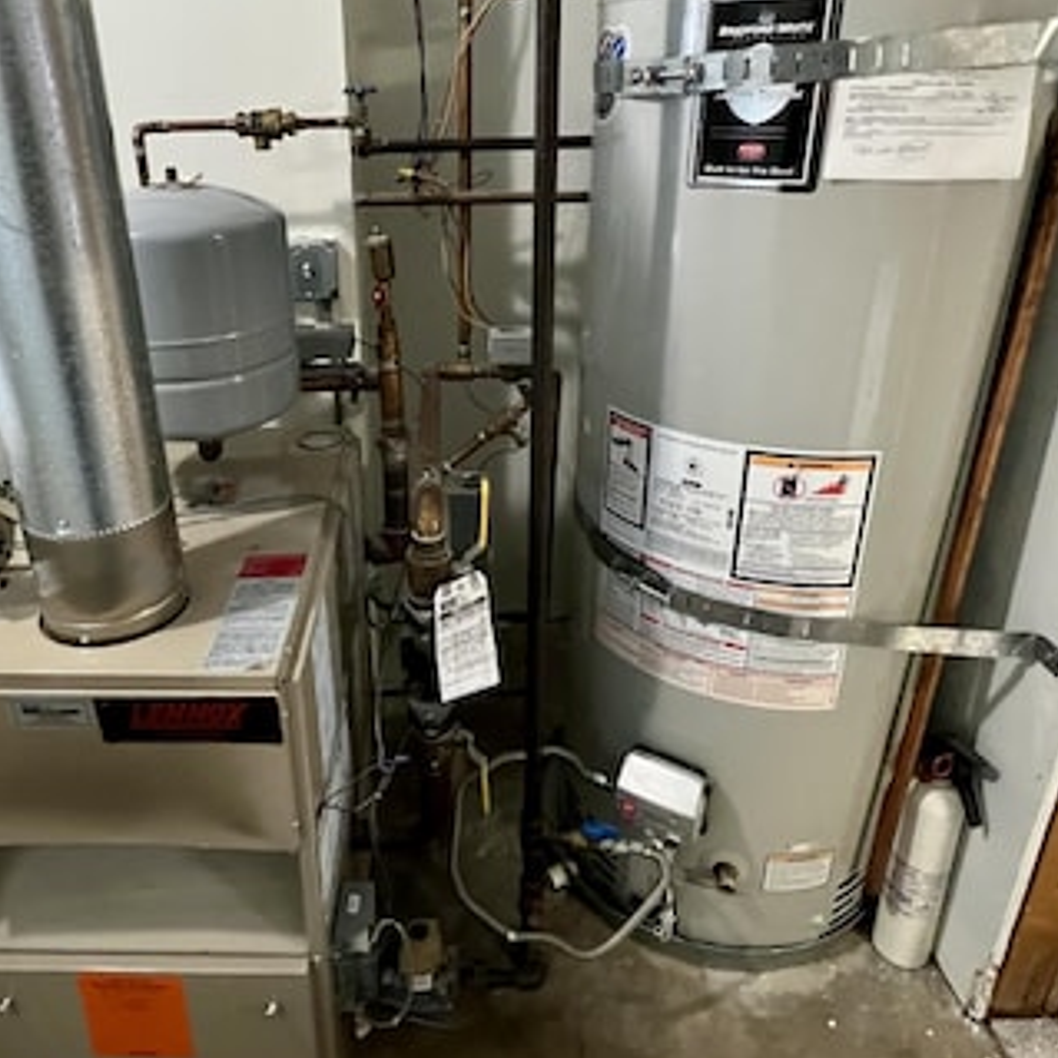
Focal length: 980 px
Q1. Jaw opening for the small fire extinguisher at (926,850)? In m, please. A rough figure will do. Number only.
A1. 0.10

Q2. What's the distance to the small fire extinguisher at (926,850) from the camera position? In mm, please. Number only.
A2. 1573

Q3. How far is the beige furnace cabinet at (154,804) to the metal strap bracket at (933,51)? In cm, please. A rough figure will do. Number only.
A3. 127

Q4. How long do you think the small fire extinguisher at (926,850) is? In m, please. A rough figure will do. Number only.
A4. 0.37

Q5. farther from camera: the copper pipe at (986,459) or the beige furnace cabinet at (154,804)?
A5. copper pipe

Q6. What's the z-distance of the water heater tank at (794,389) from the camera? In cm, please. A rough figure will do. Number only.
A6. 129

